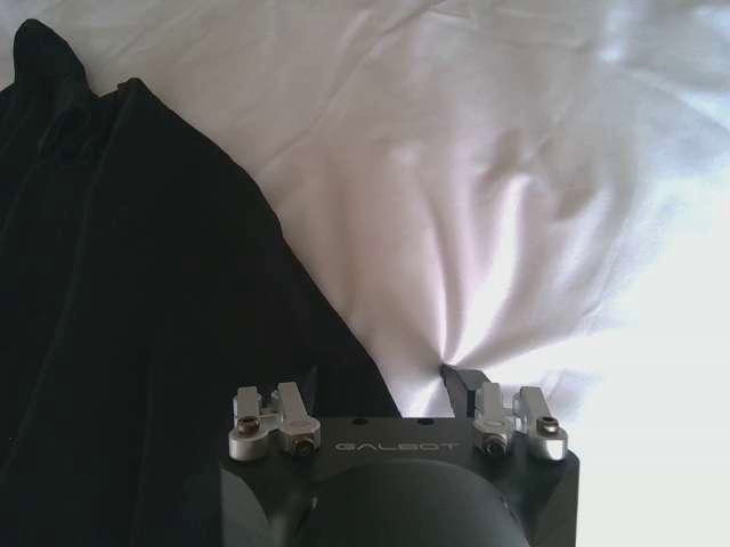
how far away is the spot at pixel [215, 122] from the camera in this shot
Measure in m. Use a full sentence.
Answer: The camera sees the spot at pixel [215, 122] at a depth of 0.351 m.
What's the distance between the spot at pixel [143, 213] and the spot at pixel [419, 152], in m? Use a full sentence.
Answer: Measured in 3D, the distance from the spot at pixel [143, 213] to the spot at pixel [419, 152] is 0.190 m.
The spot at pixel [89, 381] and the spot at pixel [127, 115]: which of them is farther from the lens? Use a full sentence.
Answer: Out of the spot at pixel [89, 381] and the spot at pixel [127, 115], the one further from the camera is the spot at pixel [127, 115].
